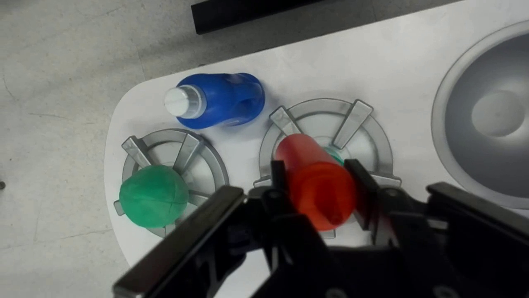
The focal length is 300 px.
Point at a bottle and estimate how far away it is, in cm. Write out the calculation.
Location: (213, 98)
Opposite edges: (214, 73), (215, 124)
Span in the image = √((215 - 214)² + (124 - 73)²) = 51 px
True span ≈ 4.1 cm
Depth = focal length · true span / span in the image = 300 · 4.1 / 51 = 24.1 cm
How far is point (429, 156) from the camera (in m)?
0.290
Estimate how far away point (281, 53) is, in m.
0.319
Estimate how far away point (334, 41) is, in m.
0.305
